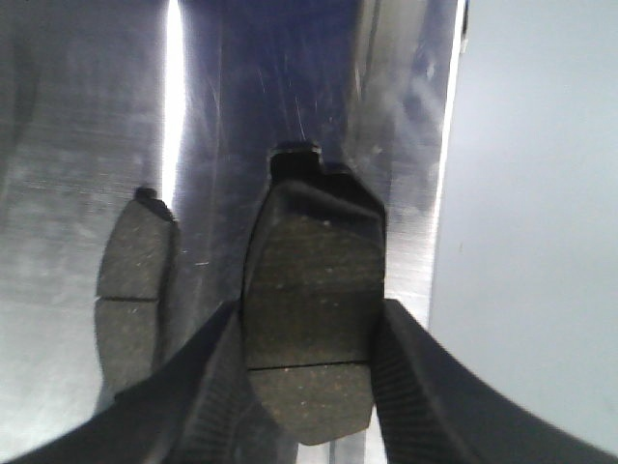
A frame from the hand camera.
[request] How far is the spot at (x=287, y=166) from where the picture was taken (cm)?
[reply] Its depth is about 12.3cm.
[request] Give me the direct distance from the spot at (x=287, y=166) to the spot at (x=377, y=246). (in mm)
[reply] My estimate is 31mm.
